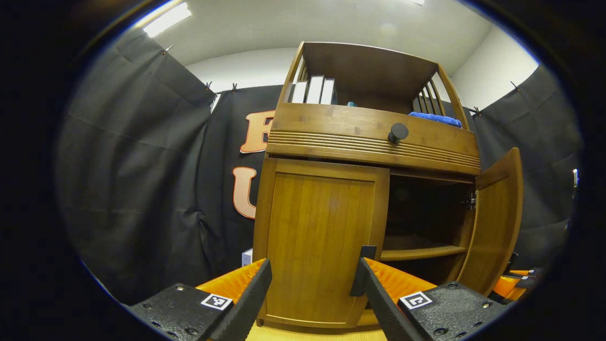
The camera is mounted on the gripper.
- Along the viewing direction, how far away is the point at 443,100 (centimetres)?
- 74.2 centimetres
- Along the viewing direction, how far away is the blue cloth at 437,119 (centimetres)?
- 36.6 centimetres
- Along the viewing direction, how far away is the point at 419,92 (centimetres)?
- 65.8 centimetres
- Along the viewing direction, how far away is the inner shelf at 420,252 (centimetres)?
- 31.7 centimetres
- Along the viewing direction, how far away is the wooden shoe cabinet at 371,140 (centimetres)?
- 35.6 centimetres
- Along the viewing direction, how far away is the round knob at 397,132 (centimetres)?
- 31.4 centimetres
